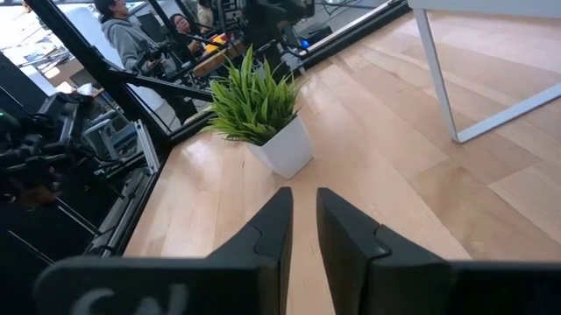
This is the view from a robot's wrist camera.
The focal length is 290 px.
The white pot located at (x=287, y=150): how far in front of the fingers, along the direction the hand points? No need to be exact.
26 cm
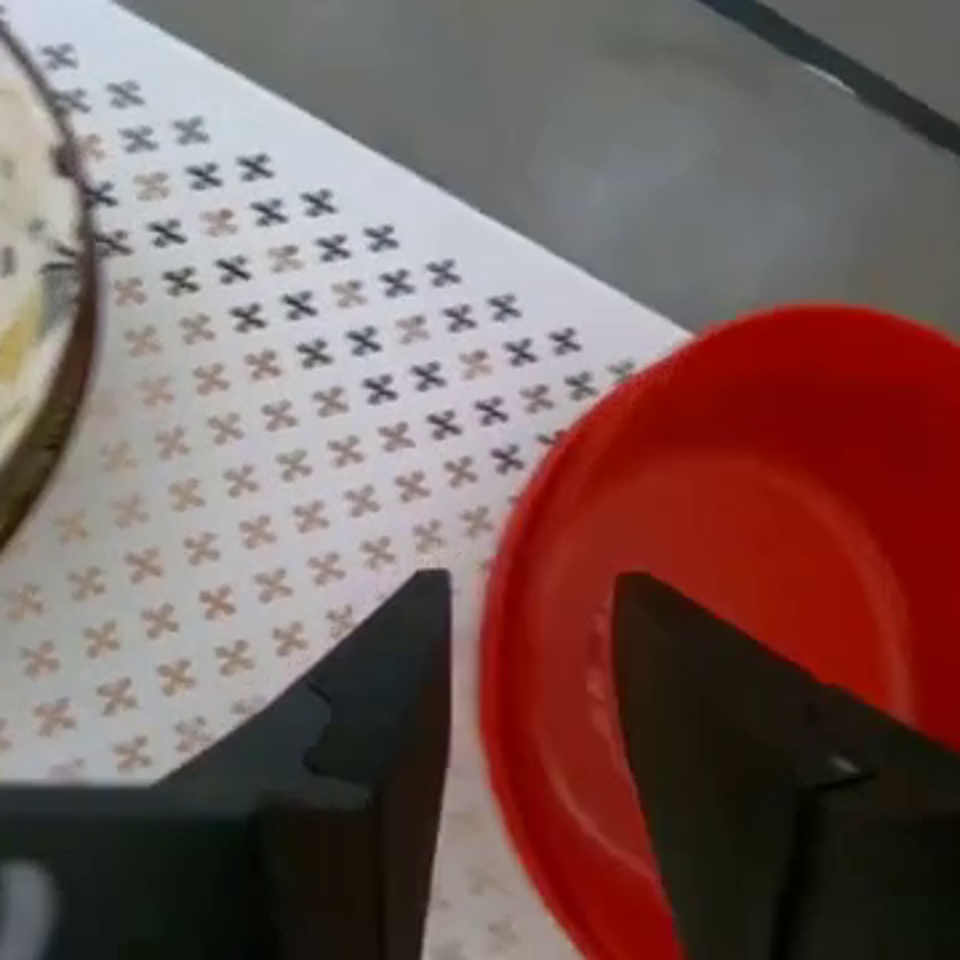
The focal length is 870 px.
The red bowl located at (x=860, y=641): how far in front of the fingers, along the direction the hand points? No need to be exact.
8 cm
